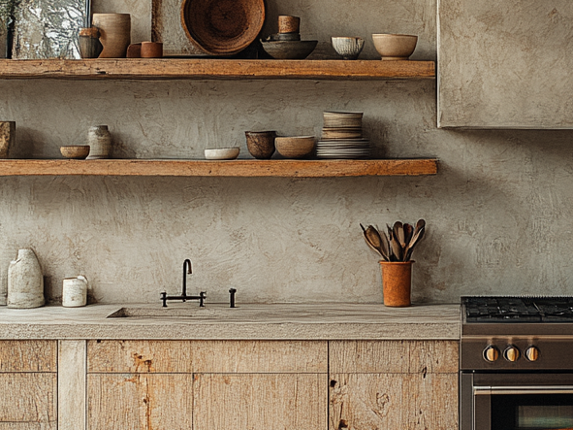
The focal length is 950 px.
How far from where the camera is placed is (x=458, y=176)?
431 cm

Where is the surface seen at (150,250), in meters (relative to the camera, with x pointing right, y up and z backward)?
(-0.61, -0.16, -4.53)

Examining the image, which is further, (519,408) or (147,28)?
(147,28)

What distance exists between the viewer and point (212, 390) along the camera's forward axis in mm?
3899

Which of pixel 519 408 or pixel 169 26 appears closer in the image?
pixel 519 408

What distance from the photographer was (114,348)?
3958 mm

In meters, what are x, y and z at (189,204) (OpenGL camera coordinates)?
(-0.43, 0.05, -4.49)

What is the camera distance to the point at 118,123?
179 inches

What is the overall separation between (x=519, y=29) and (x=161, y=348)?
1951mm

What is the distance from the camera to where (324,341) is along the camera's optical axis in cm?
383

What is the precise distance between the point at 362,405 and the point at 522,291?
98 centimetres

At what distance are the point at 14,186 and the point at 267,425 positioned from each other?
1.68 meters

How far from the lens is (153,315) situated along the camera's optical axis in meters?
4.18

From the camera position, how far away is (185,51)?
439 centimetres

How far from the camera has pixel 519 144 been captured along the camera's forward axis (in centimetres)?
425

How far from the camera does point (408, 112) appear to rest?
434 cm

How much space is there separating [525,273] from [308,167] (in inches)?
43.7

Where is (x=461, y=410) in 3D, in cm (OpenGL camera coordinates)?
(69, -77, -370)

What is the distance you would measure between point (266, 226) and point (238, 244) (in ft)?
0.50

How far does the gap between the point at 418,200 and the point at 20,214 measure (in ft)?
5.98
